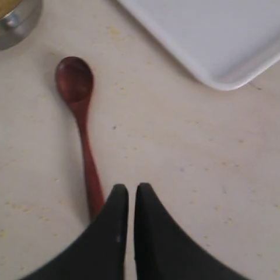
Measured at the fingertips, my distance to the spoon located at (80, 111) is 18.3 centimetres.
